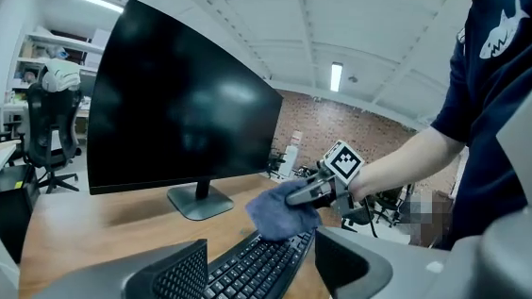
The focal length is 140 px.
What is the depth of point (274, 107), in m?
0.572
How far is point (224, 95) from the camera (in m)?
0.357
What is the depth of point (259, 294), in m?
0.193
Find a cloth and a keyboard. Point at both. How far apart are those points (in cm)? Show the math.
Cloth: pixel (281, 211), depth ≈ 33.4 cm
Keyboard: pixel (254, 281), depth ≈ 21.6 cm
Gap across the image ≈ 11.7 cm
Depth gap = 33.4 − 21.6 = 11.8 cm
Distance = √(gap across the image² + depth gap²) = √(11.7² + 11.8²) = 16.6 cm
